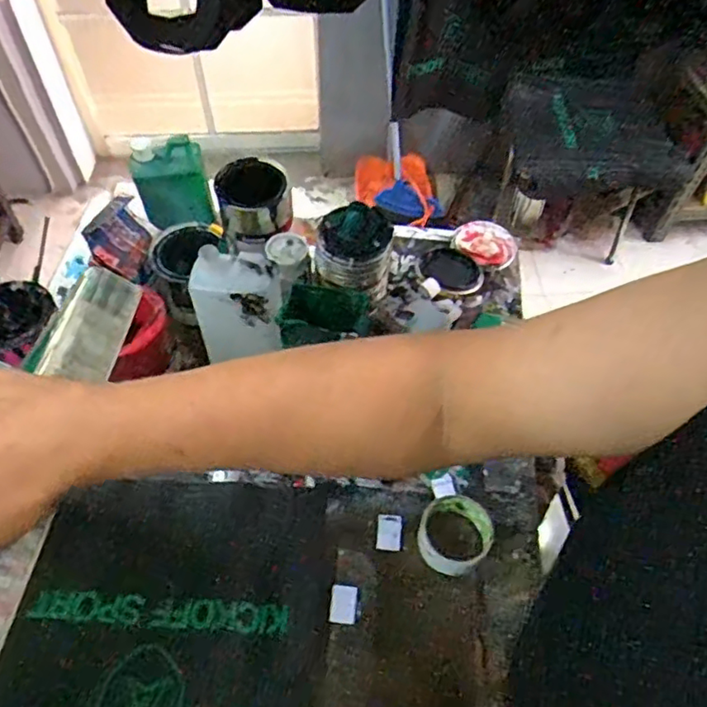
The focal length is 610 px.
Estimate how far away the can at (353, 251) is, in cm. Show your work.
Opposite edges: (354, 201), (354, 290)
Physical size ≈ 12.4 cm
Size in the image = 290 - 201 = 89 px
Distance = focal length · physical size / size in the image = 610 · 12.4 / 89 = 85.0 cm
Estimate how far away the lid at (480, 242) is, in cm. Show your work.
Opposite edges: (458, 226), (511, 263)
Physical size ≈ 10.8 cm
Size in the image = √((511 - 458)² + (263 - 226)²) = 65 px
Distance = focal length · physical size / size in the image = 610 · 10.8 / 65 = 101.4 cm
